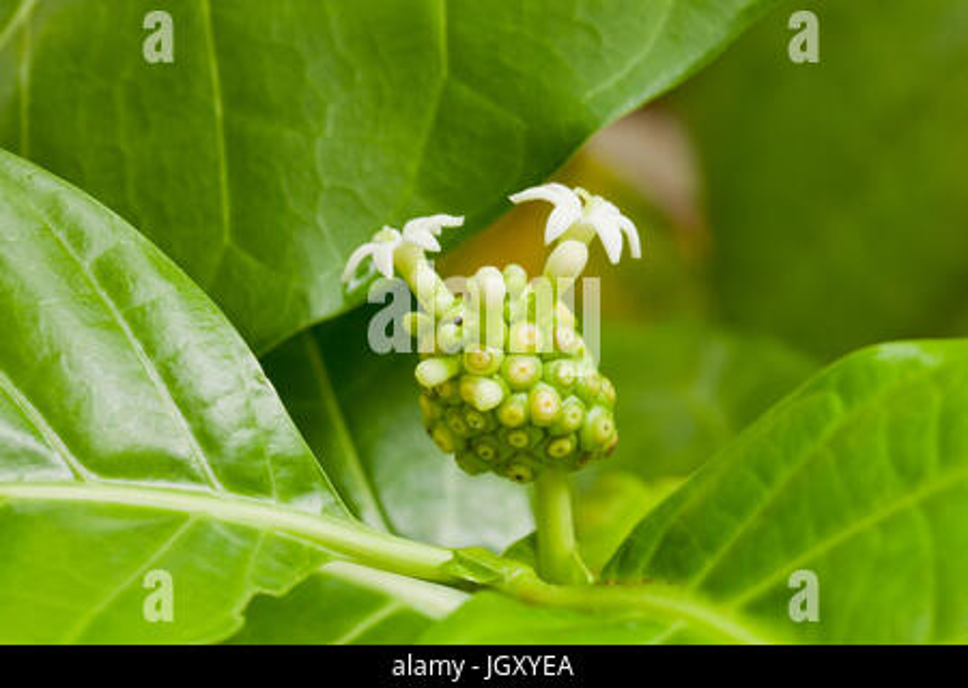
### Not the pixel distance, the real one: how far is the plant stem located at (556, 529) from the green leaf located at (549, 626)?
Roughly 23 mm in a straight line.

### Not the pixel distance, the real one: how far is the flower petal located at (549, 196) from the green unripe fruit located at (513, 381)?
Roughly 23 mm in a straight line.

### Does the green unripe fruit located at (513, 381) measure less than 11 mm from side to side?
No

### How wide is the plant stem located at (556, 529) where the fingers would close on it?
My estimate is 4 mm.

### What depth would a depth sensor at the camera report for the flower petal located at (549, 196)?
The flower petal located at (549, 196) sits about 218 mm away.

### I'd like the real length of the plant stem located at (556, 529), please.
Roughly 13 mm at its longest.

